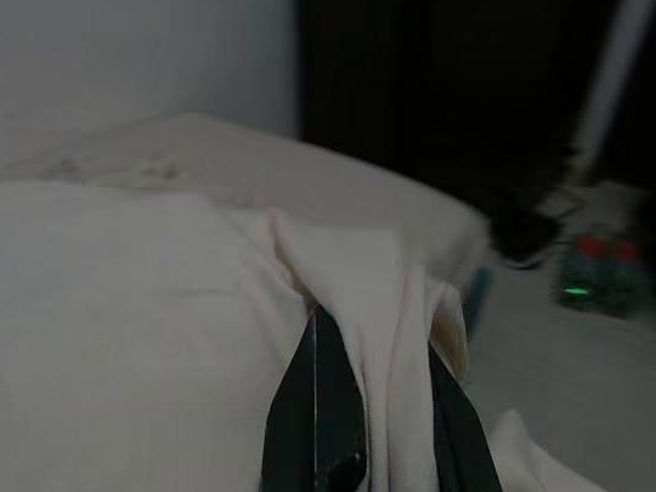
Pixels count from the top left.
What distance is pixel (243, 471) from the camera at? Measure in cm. 8.4 centimeters.
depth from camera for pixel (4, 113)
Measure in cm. Looks like 91.4 centimeters.
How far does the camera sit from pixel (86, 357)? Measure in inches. Pixel (86, 357) sits about 4.3 inches away.
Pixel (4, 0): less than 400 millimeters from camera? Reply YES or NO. NO
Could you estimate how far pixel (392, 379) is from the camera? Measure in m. It's roughly 0.082 meters from the lens.
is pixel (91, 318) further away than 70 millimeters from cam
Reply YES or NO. YES
